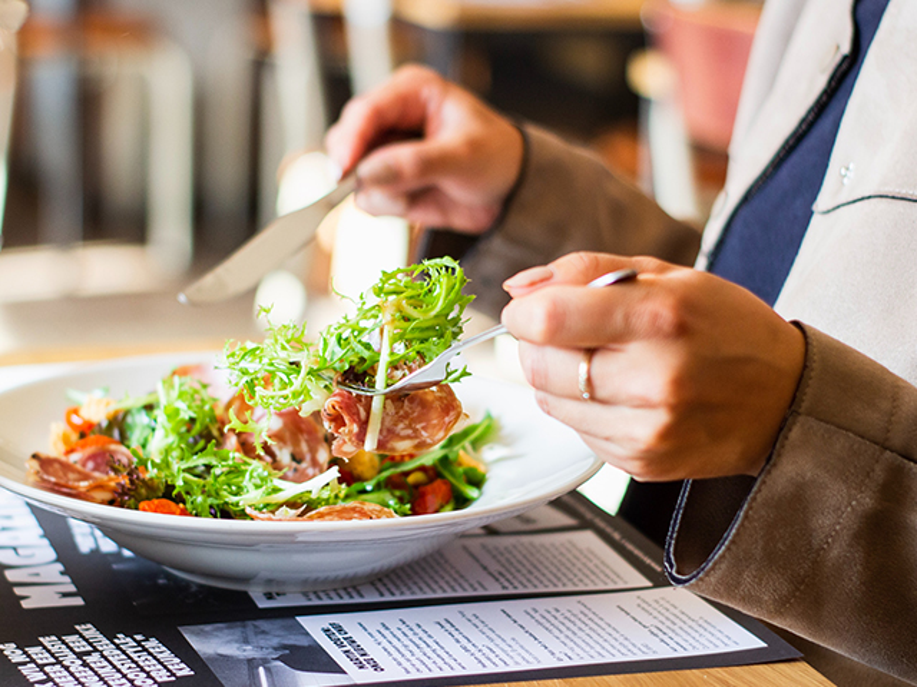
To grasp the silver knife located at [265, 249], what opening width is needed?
0.7 inches
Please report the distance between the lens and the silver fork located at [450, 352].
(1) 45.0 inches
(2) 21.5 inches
2
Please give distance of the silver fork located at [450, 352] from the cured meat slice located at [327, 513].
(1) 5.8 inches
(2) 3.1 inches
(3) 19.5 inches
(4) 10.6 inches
2
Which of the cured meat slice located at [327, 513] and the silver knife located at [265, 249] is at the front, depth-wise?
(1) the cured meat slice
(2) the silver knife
1
